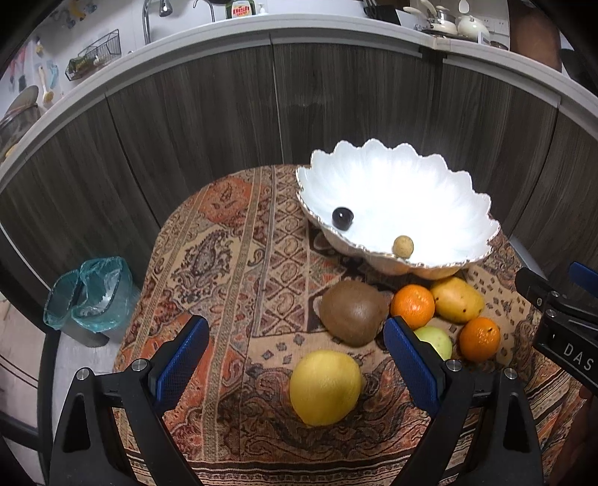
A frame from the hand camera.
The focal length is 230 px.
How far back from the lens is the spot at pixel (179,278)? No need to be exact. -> Approx. 10 inches
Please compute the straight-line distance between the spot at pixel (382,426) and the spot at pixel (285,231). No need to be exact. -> Approx. 10 inches
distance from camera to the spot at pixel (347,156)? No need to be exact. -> Approx. 14 inches
